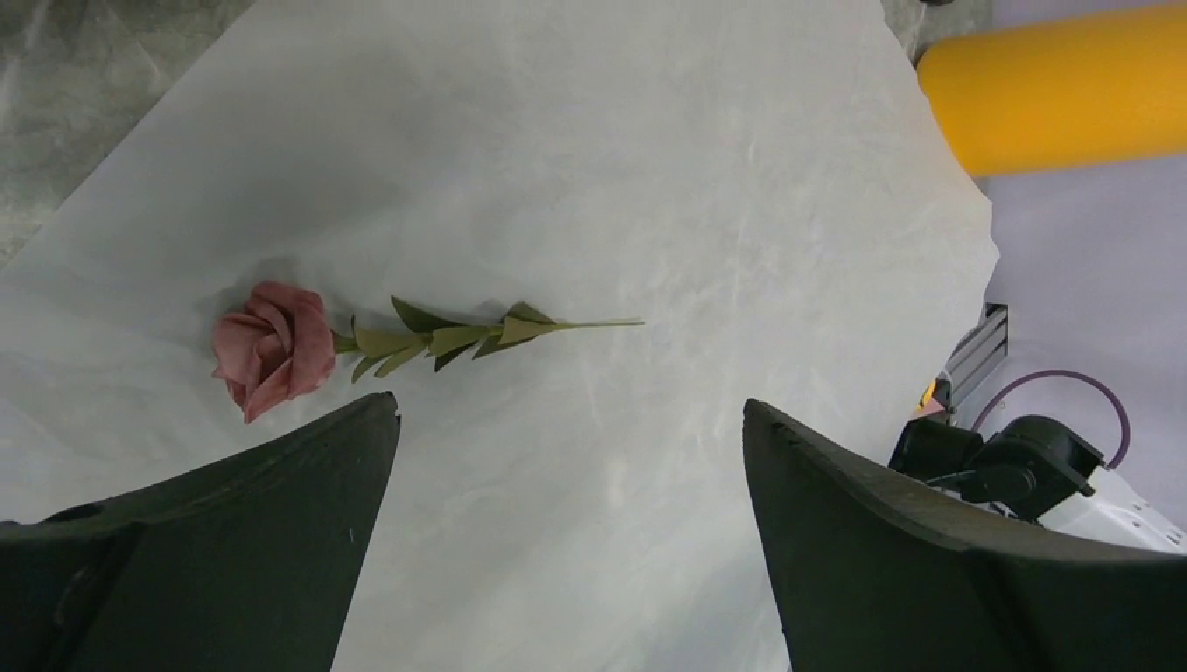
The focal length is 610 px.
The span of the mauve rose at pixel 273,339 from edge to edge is 0.044 m.
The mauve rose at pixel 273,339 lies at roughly 0.212 m from the camera.
